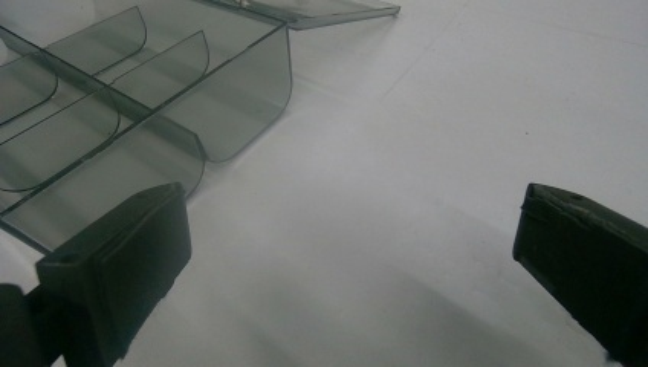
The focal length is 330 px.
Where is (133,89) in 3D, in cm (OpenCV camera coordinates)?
(-10.7, -5.3, 18.6)

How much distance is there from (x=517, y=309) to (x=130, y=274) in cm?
11.1

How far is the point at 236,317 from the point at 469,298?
0.252ft

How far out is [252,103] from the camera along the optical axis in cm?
15.2

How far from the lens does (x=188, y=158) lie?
0.476 feet

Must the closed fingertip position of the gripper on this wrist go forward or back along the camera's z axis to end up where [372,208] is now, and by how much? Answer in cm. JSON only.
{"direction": "forward", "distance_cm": 2.1}

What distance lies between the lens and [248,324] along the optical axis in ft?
0.347

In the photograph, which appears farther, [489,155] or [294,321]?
[489,155]

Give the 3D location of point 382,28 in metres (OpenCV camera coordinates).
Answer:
(0.041, -0.106, 0.227)

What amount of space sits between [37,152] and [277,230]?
0.409 feet

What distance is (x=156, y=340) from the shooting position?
10.3 cm

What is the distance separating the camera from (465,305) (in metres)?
0.108

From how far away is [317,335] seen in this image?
0.103m

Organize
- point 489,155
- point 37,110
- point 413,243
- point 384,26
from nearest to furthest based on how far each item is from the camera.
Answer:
point 413,243 → point 489,155 → point 37,110 → point 384,26

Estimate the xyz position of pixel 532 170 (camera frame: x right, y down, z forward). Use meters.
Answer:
(0.091, -0.006, 0.144)

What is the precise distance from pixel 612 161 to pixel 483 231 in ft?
0.249

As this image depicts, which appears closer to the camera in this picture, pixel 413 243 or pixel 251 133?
pixel 413 243

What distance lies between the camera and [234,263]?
4.71 inches

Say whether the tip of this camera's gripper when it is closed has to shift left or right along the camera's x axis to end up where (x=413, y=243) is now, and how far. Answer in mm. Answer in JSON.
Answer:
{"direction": "right", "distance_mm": 24}

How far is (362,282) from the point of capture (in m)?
0.114

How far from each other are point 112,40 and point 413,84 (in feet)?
0.654

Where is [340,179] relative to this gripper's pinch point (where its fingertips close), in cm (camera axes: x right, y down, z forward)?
(-0.2, -0.8, 3.1)

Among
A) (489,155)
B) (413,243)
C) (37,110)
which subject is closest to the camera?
(413,243)

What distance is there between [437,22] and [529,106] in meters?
0.098

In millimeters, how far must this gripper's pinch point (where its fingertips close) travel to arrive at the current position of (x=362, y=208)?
23

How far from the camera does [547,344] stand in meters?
0.099

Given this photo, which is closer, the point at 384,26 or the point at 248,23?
the point at 248,23
